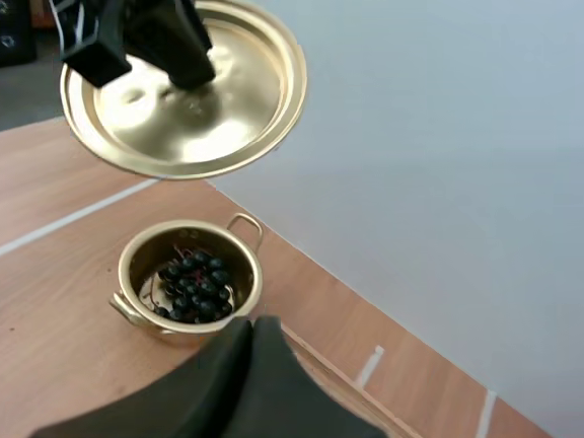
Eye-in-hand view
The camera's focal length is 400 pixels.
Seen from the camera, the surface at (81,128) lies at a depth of 10.2 in.
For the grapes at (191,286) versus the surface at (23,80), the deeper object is the surface at (23,80).
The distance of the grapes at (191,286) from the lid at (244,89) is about 9.8 in.
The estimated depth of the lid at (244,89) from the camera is 11.0 in.
